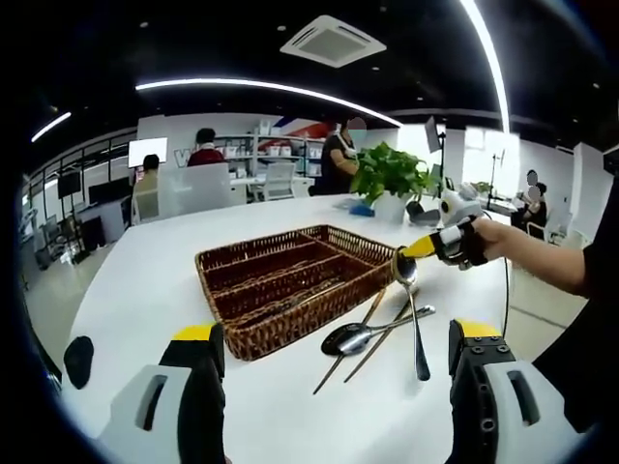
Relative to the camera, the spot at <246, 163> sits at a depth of 3.98 m.
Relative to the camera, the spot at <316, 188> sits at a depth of 1.76 m.
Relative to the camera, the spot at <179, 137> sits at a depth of 3.14 m.
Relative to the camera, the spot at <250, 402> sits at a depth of 0.15 m.
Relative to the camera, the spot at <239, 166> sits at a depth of 3.91 m.
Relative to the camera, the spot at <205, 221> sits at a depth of 0.74 m.
